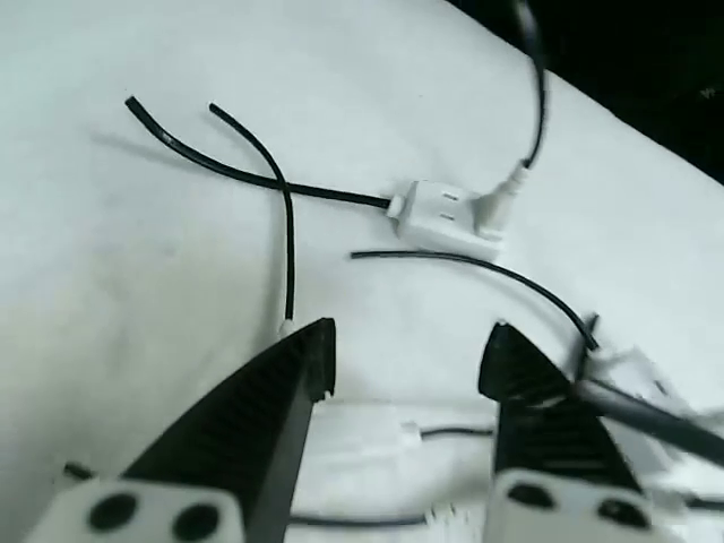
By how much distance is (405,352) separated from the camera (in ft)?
0.734

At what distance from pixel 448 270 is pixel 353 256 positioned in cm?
4.7

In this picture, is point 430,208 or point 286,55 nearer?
point 430,208

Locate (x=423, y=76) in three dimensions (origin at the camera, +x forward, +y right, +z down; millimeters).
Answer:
(309, 41, -114)

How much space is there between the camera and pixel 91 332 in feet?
0.662

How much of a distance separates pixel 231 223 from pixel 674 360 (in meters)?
0.222

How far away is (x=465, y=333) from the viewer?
234 millimetres

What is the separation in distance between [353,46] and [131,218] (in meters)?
0.169

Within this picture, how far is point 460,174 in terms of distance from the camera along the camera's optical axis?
0.913ft

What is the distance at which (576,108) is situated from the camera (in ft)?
1.063

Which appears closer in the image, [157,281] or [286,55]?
[157,281]

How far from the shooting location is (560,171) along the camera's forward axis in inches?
11.58

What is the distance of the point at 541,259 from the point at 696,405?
0.317 feet

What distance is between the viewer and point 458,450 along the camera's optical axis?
0.209 metres

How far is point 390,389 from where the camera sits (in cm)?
21.5

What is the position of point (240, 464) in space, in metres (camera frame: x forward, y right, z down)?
(0.085, -0.019, 0.033)

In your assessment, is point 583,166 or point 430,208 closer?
point 430,208
